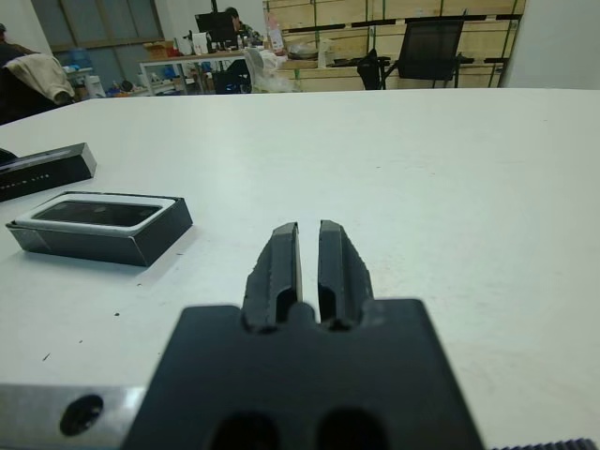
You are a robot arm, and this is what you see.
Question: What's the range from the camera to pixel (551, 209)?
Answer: 18.8 centimetres

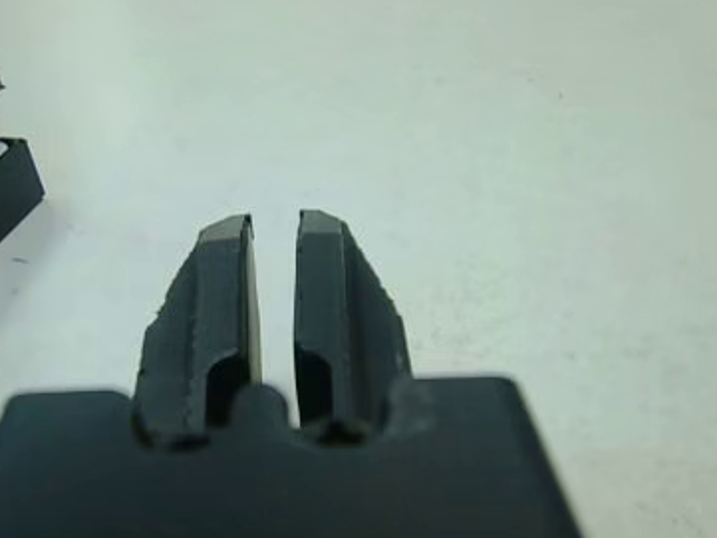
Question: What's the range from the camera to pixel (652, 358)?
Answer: 14.1 centimetres

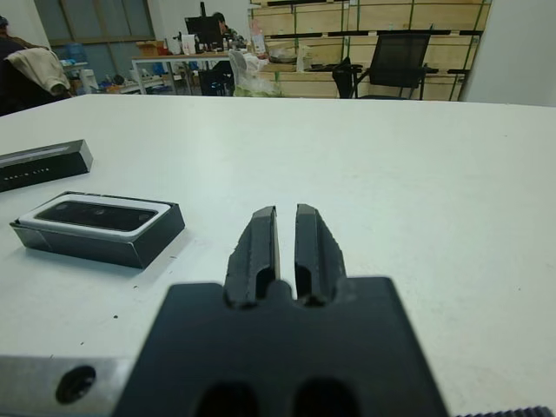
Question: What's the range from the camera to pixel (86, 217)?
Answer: 17.6 centimetres

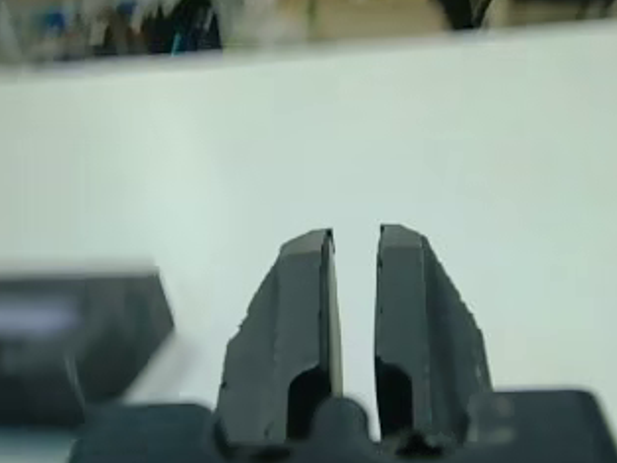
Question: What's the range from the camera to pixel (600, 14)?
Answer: 214.6 centimetres

